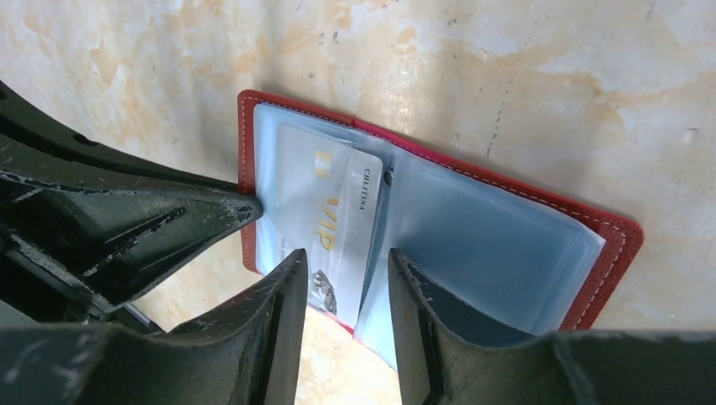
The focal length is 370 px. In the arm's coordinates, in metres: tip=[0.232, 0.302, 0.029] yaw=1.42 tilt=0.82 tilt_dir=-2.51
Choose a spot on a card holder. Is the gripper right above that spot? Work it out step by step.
Card holder: pixel (466, 218)
Spot straight below the gripper: (358, 249)
Error right in the picture ~ 0.044 m
Error up in the picture ~ 0.024 m
Picture right, in the arm's axes = (cos(yaw), sin(yaw)) = (cos(1.42), sin(1.42)) = (0.150, 0.989)
Picture up, in the arm's axes = (-sin(yaw), cos(yaw)) = (-0.989, 0.150)
Move = error right * picture right + error up * picture up = 0.044 * (0.150, 0.989) + 0.024 * (-0.989, 0.150) = (-0.017, 0.047) m
Target = tip + move = (0.232, 0.302) + (-0.017, 0.047) = (0.215, 0.349) m
Length of the move = sqrt((-0.017)**2 + 0.047**2) = 0.050 m
Lined up (within 0.02 m)? 0.050 >= 0.02, so no
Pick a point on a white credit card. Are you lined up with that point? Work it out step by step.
White credit card: pixel (334, 202)
Spot straight below the gripper: (358, 249)
Error right in the picture ~ -0.012 m
Error up in the picture ~ 0.019 m
Picture right, in the arm's axes = (cos(yaw), sin(yaw)) = (cos(1.42), sin(1.42)) = (0.150, 0.989)
Picture up, in the arm's axes = (-sin(yaw), cos(yaw)) = (-0.989, 0.150)
Move = error right * picture right + error up * picture up = -0.012 * (0.150, 0.989) + 0.019 * (-0.989, 0.150) = (-0.021, -0.009) m
Target = tip + move = (0.232, 0.302) + (-0.021, -0.009) = (0.211, 0.293) m
Length of the move = sqrt((-0.021)**2 + (-0.009)**2) = 0.023 m
Lined up (within 0.02 m)? 0.023 >= 0.02, so no
